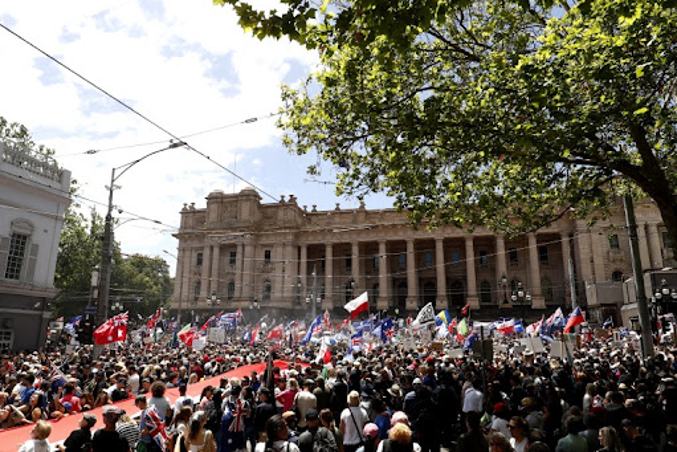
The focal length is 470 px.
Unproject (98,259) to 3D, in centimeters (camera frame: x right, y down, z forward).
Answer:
(-2561, 352, 5011)

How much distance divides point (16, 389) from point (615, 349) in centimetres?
2554

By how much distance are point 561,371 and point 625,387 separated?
2.08m

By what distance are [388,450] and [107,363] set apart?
43.7 ft

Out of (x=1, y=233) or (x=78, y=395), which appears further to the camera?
(x=1, y=233)

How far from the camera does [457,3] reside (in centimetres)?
539

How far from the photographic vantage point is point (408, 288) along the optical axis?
59.6 m

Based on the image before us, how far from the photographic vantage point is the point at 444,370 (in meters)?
12.3

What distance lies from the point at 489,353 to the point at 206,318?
5109 centimetres

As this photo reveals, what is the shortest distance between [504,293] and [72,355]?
148 feet

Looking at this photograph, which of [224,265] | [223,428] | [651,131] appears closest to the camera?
[223,428]

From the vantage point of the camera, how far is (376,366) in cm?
1743

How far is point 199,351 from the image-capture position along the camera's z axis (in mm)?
23299

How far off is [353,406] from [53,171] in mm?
24999

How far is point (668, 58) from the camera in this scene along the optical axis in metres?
8.17

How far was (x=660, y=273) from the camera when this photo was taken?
29933mm

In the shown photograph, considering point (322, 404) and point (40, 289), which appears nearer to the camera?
point (322, 404)

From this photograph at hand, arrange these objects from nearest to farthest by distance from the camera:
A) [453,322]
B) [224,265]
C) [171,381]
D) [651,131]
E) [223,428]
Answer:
1. [223,428]
2. [651,131]
3. [171,381]
4. [453,322]
5. [224,265]

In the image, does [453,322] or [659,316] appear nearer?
[659,316]

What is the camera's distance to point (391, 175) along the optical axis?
39.6 feet

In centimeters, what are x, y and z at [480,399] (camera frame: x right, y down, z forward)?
(293, 359, 997)

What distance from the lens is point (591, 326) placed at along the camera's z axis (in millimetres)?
39904

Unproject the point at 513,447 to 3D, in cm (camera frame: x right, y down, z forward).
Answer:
(234, 297, 649)
